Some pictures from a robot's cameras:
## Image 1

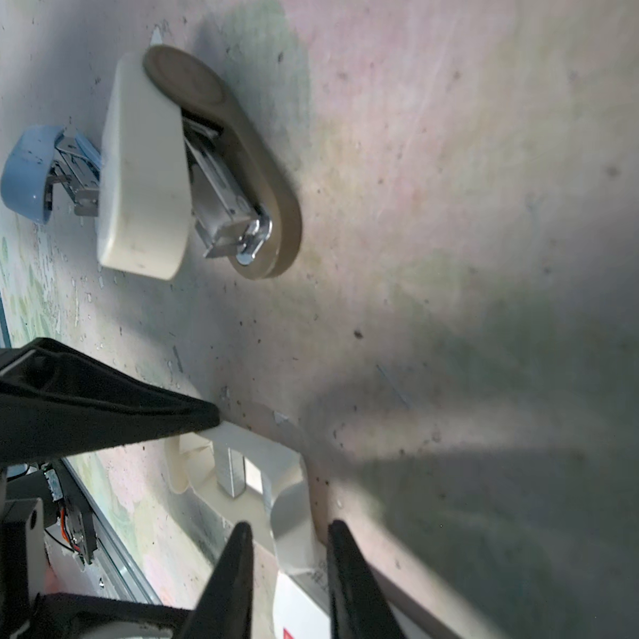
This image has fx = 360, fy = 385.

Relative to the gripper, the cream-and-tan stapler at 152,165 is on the left.
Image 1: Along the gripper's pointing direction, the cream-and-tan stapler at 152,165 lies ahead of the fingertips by 25 mm.
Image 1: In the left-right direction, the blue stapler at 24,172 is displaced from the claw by 112 mm to the left.
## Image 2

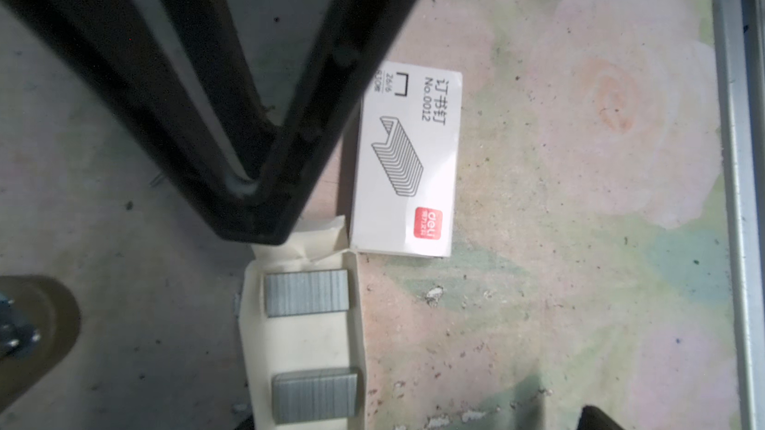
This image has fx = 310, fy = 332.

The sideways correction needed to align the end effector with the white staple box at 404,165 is 5 mm to the left.
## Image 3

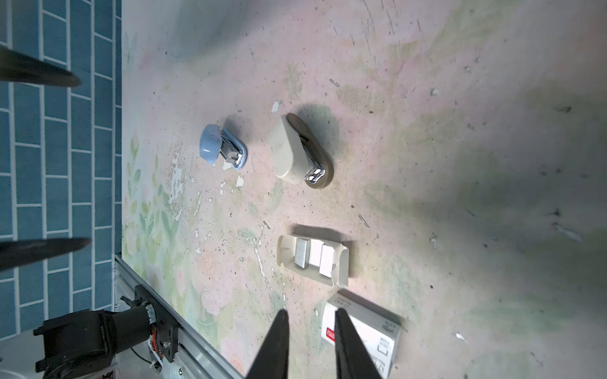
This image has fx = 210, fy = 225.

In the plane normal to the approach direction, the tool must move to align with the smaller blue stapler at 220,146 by 92 mm to the left and 31 mm up.
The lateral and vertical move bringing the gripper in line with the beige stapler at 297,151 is 6 mm to the left and 45 mm up.
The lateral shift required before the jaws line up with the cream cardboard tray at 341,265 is 27 mm to the right.
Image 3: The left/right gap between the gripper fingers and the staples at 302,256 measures 4 mm to the left.
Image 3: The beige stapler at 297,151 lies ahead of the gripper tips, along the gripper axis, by 96 mm.
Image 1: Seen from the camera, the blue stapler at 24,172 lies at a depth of 157 mm.
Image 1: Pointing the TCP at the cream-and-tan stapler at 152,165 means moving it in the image up.
